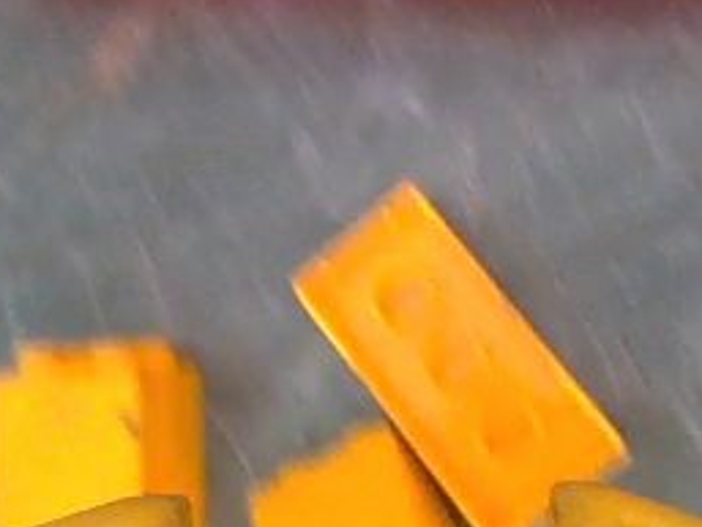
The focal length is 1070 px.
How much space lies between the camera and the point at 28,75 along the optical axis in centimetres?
24.8

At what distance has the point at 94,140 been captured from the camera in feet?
0.796

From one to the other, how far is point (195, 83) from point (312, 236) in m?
0.044

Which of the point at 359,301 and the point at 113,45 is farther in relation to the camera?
the point at 113,45

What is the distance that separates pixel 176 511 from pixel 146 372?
12.1cm

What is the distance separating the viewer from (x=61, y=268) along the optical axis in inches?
9.56

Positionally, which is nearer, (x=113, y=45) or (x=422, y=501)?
(x=422, y=501)

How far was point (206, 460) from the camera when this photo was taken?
23.2cm

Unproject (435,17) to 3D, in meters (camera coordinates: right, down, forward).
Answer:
(0.018, -0.053, 0.225)

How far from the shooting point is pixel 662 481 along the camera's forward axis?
20.9 centimetres

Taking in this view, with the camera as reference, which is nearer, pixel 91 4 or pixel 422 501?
pixel 422 501

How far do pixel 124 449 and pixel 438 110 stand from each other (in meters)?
0.092

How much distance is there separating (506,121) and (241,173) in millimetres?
59

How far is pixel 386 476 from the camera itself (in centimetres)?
20.2

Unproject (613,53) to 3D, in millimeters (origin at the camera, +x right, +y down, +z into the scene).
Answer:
(54, -43, 215)

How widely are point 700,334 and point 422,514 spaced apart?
0.064m

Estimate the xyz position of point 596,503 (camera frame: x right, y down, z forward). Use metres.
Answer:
(0.020, 0.019, 0.089)

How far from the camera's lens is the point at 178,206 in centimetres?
23.7

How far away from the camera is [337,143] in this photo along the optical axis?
9.00 inches

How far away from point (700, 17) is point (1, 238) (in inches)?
6.36

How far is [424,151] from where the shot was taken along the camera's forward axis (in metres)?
0.224
